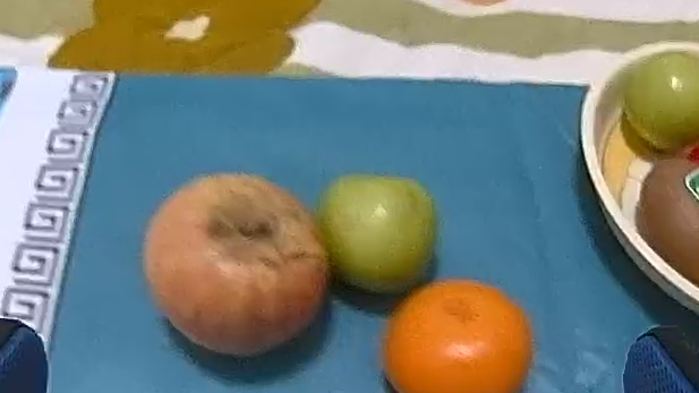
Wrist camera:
Question: Which direction should the green apple at (x=376, y=231) be nudged, right or left, to bring it sideways toward the reddish apple at (x=236, y=278) in the picture?
Answer: left

Question: In the camera's image, would moving the green apple at (x=376, y=231) straight to the left head it toward the reddish apple at (x=236, y=278)?
Answer: yes

Question: Scanning the photo bottom row first and moving up, which gets encountered earlier, the green apple at (x=376, y=231) or the orange at (x=457, y=348)?
Answer: the orange

Question: Want the orange at (x=457, y=348) closer to the image centre? Push it from which side, left or right?
Answer: right

